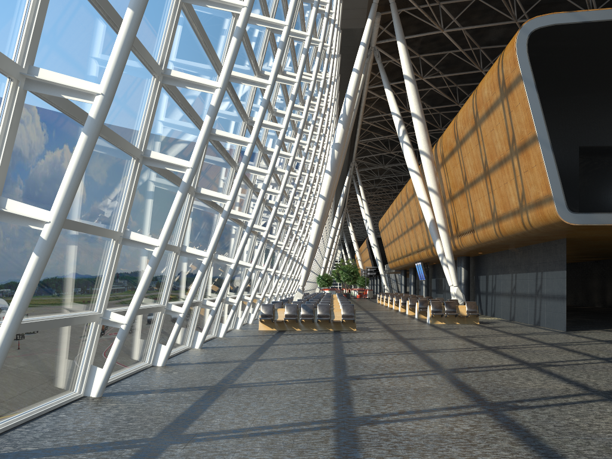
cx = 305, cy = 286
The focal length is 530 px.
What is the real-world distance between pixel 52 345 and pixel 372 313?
2285 centimetres

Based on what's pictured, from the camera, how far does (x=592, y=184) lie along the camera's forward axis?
2135cm

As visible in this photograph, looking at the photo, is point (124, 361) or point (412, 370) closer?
point (124, 361)

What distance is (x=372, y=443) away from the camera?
16.5 feet

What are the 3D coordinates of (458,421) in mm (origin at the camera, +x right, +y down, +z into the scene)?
(1679, 1489, 5816)

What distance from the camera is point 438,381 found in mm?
8233

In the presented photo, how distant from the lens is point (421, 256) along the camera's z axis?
3404 cm

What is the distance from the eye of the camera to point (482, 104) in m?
16.7

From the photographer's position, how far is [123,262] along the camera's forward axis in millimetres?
7526

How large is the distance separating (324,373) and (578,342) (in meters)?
8.52

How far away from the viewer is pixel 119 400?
6898 mm

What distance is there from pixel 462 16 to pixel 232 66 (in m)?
29.5

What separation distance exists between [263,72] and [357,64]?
39.4ft

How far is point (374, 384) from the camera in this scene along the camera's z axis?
26.2 ft

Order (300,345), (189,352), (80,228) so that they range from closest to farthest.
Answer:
1. (80,228)
2. (189,352)
3. (300,345)

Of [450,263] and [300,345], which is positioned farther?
[450,263]

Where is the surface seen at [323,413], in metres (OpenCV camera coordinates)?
(0.20, 1.49, 6.17)

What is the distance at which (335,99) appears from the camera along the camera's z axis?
2844 centimetres

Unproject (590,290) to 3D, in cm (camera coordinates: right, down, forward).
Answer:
(2001, 24, 3703)

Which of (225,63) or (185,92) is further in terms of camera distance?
(185,92)

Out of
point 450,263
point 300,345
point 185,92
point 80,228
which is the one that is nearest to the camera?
point 80,228

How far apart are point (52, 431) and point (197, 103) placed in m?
5.82

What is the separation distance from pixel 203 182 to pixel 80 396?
496 cm
